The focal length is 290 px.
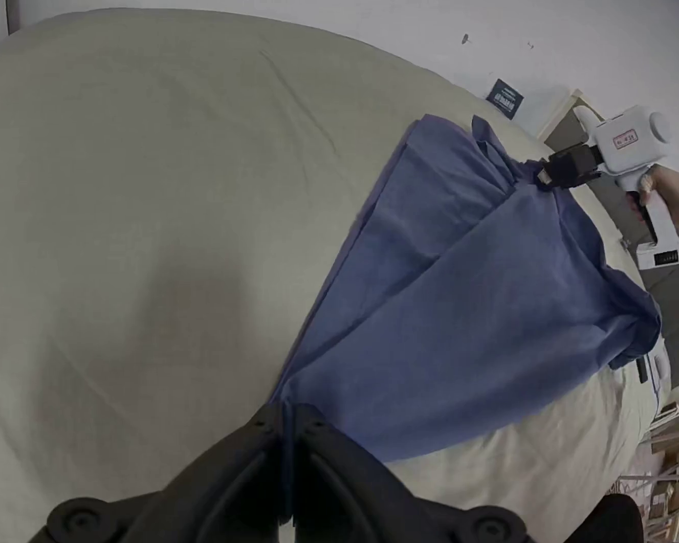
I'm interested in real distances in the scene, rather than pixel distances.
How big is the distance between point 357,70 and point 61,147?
489mm

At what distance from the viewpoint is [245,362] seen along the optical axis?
131 mm

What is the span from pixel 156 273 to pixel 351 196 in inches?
5.97

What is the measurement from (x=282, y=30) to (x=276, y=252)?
67.8cm

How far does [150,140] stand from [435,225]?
0.801ft

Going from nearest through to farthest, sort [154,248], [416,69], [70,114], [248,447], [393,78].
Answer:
[248,447] < [154,248] < [70,114] < [393,78] < [416,69]

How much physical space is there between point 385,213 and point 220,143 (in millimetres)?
142

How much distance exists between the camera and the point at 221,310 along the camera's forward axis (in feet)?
0.456

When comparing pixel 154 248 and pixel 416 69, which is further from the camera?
pixel 416 69

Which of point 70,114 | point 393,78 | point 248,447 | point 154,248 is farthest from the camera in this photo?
point 393,78

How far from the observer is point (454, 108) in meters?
0.565

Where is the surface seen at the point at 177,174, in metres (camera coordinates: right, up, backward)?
(-0.109, 0.070, -0.172)

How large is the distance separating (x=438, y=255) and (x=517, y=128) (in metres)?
0.986

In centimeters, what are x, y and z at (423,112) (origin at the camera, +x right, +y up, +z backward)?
(14.8, 26.3, -43.2)

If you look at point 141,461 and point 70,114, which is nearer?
point 141,461

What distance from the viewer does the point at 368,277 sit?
18.7 cm

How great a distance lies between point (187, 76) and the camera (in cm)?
25.3

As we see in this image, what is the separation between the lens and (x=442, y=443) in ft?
0.508

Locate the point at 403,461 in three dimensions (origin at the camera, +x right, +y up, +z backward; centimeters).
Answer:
(4.1, -10.8, -14.2)

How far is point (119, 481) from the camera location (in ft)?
0.251

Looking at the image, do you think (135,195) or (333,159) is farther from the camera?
(333,159)

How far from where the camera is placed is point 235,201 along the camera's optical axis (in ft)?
0.585

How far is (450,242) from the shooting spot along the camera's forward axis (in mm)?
236
